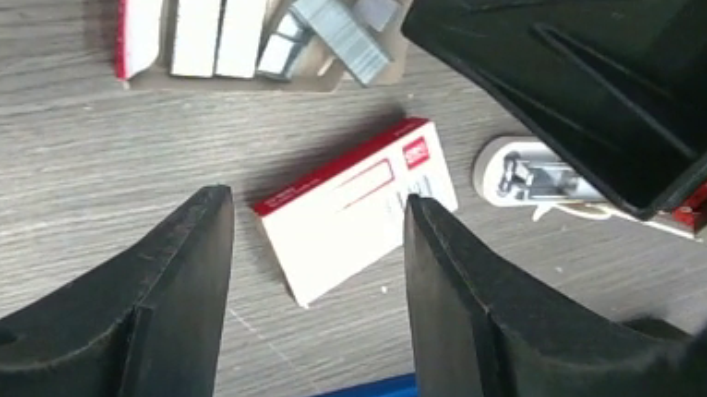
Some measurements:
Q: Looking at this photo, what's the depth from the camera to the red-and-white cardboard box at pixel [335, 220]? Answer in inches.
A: Approximately 9.4 inches
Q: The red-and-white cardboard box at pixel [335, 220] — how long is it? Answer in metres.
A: Approximately 0.067 metres
